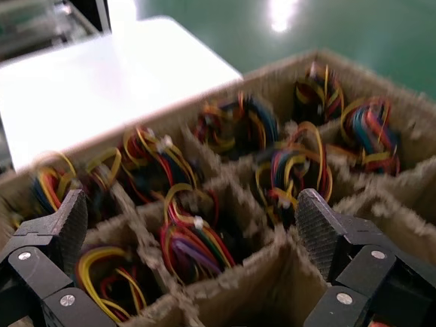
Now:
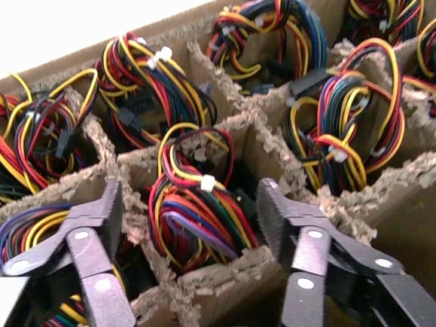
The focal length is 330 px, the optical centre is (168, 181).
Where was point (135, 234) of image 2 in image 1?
[153, 262]
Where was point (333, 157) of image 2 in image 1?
[281, 205]
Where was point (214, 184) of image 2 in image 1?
[204, 224]
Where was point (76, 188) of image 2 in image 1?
[109, 232]
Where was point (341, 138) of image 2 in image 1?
[286, 191]
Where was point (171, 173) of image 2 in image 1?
[174, 217]
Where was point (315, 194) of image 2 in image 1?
[274, 230]
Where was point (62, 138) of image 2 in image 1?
[96, 198]
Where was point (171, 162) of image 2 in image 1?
[173, 209]
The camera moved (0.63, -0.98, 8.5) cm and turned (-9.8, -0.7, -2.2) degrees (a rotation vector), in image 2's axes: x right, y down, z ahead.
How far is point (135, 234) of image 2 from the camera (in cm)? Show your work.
Match in image 1: (153, 262)
Lens distortion: small
Without the rotation = (153, 262) rotated by (9.8, 0.7, 2.2) degrees = (155, 203)
Parallax in y = 203 − 234 = -31 px
Pixels from centre = 203 − 181 = 22 px
Depth = (focal length × move down − pixels from centre × move ahead) / parallax = (330 × (-0.98) − 22 × 8.5) / (-31) = (-323.4 − 187) / (-31) = -510.4 / (-31) = 16.5 cm
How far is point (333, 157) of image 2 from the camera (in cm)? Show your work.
Match in image 1: (281, 205)
Lens distortion: small
Without the rotation = (281, 205) rotated by (9.8, 0.7, 2.2) degrees = (286, 153)
Parallax in x = 286 − 333 = -47 px
Pixels from centre = 286 − 168 = 118 px
Depth = (focal length × move right − pixels from centre × move ahead) / parallax = (330 × 0.63 − 118 × 8.5) / (-47) = (207.9 − 1003) / (-47) = -795.1 / (-47) = 16.9 cm
